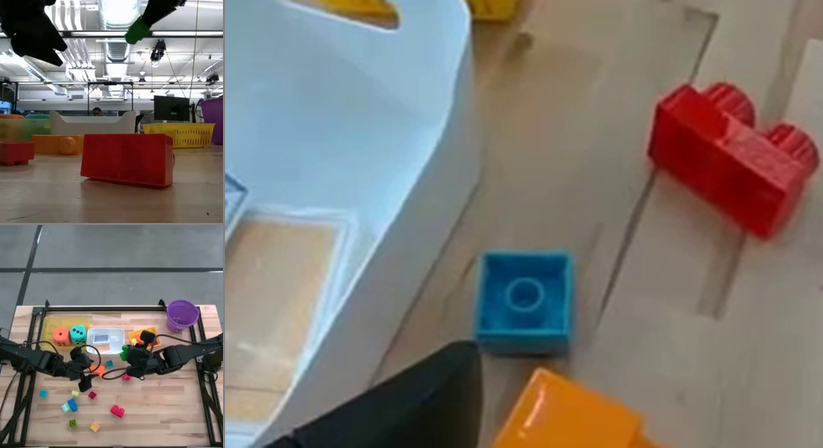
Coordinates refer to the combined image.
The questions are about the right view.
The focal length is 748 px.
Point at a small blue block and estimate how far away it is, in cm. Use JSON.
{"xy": [524, 299], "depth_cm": 26.6}
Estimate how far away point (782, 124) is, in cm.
30.1
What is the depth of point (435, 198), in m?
0.267
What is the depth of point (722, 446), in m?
0.260
